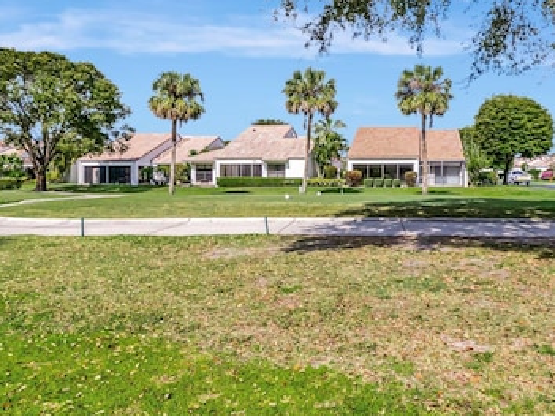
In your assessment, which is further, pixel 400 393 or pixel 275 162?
pixel 275 162

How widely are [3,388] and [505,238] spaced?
11.2m

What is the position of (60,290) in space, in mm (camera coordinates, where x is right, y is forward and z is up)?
(-3497, 9548, -1332)

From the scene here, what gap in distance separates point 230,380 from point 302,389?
75cm

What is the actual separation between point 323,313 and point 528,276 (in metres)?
3.99

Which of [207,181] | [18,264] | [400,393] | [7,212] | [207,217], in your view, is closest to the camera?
[400,393]

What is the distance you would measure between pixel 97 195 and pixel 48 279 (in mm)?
32525

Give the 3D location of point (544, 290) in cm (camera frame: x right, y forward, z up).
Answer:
(417, 771, -130)

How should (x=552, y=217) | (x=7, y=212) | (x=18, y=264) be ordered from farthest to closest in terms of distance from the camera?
(x=7, y=212) → (x=552, y=217) → (x=18, y=264)

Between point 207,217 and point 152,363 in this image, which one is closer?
point 152,363

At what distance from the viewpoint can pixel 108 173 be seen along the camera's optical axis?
7237 centimetres

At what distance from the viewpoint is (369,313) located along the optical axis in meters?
7.07

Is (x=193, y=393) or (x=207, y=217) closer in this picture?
(x=193, y=393)

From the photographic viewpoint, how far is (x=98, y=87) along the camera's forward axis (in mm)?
50357

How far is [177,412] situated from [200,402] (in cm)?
22

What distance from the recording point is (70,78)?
49.7 m

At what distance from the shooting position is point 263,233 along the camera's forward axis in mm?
15300

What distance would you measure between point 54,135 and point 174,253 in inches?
1664

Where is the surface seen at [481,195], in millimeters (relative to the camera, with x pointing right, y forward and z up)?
(13459, 32902, 804)

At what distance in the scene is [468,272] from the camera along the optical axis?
29.9ft

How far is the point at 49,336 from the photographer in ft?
23.1

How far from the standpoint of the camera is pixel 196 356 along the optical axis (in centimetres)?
597

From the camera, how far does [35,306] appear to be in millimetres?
8573
